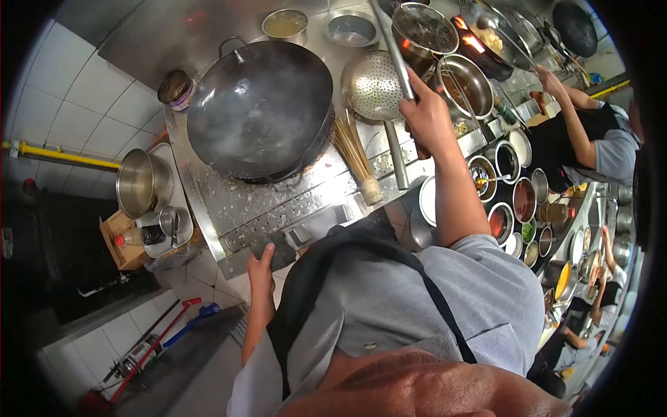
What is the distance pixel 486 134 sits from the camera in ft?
2.131

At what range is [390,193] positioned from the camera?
25.93 inches

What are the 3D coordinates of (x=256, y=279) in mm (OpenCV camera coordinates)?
(-157, 187, 452)

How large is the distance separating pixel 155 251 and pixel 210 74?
2.438 ft

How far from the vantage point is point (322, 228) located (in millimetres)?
639

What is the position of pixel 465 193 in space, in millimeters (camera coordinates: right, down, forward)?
(230, -8, 292)

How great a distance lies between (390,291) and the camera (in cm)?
20.9

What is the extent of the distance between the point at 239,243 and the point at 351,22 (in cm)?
110.2

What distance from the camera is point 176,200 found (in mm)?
708

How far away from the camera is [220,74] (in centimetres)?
52.2

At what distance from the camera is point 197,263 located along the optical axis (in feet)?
4.333

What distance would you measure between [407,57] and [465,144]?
0.408 metres

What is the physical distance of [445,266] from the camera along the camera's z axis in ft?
0.696

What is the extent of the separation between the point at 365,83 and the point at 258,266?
650 millimetres

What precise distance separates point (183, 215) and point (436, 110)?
876 millimetres

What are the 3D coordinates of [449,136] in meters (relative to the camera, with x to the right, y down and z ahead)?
(0.195, -0.096, 0.283)

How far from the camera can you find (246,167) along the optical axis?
54.5 centimetres
